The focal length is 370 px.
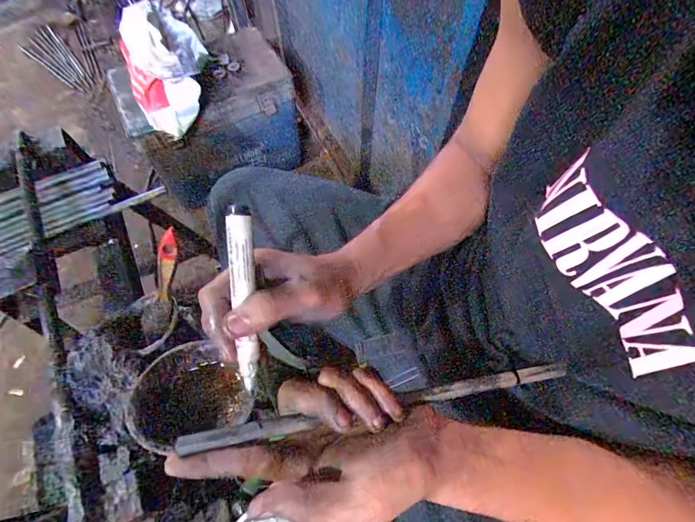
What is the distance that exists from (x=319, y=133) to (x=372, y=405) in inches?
51.15

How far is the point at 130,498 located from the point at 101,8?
2583 mm

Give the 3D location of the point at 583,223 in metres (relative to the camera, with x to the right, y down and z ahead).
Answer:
(0.147, -0.023, 0.228)

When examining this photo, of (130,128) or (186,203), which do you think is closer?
(130,128)

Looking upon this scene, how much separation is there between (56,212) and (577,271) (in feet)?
2.170

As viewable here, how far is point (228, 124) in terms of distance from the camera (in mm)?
1098

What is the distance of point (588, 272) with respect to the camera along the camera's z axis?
0.246 m

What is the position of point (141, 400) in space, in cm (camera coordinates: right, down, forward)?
(-21.7, 14.7, 38.5)

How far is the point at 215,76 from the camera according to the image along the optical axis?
3.416 ft

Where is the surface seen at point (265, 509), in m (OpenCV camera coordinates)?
(-0.044, 0.134, 0.198)

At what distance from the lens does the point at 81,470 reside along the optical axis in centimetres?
34.1

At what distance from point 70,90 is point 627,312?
88.08 inches

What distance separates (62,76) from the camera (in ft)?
5.844

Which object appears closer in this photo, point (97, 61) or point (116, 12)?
point (97, 61)

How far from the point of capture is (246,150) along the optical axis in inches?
48.36

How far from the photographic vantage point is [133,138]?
102.5cm

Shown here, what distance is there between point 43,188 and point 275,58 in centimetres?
85.3

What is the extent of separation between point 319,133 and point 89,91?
4.280 ft

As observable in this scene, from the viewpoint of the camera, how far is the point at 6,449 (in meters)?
0.989

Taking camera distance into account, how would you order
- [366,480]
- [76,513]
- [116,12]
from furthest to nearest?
[116,12]
[76,513]
[366,480]

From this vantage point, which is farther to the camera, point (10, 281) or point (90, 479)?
point (10, 281)

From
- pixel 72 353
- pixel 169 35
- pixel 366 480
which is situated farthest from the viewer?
pixel 169 35

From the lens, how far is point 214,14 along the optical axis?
5.886 feet
